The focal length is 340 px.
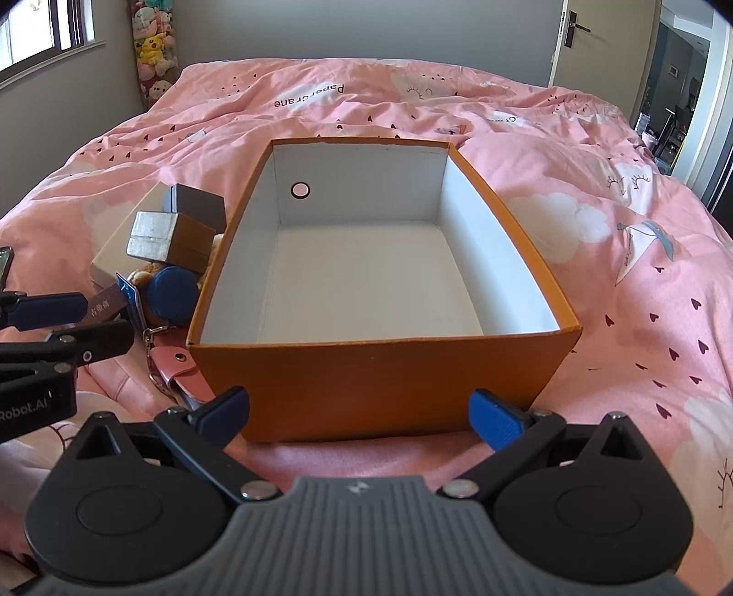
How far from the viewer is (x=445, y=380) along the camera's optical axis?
0.552ft

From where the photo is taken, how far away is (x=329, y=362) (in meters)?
0.15

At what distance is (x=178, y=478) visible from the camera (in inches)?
2.11

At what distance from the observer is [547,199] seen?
14.87 inches

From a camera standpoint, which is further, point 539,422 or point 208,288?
point 208,288

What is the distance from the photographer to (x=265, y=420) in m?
0.18

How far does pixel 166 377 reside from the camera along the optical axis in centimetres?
22.0

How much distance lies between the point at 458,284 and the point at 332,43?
195.4 centimetres

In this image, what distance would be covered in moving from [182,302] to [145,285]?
35mm

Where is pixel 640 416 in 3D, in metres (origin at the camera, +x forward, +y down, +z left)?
(0.218, 0.095, -0.246)

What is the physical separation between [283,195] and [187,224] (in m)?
0.17

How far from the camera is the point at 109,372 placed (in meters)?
0.21

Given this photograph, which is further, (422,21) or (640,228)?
(422,21)

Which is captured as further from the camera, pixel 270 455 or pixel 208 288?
pixel 270 455

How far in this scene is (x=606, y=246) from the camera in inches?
12.69

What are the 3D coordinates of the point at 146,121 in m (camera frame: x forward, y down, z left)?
(0.625, -0.460, 0.532)

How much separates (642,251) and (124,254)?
59.3 centimetres

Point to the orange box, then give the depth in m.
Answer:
(366, 380), 0.162 m
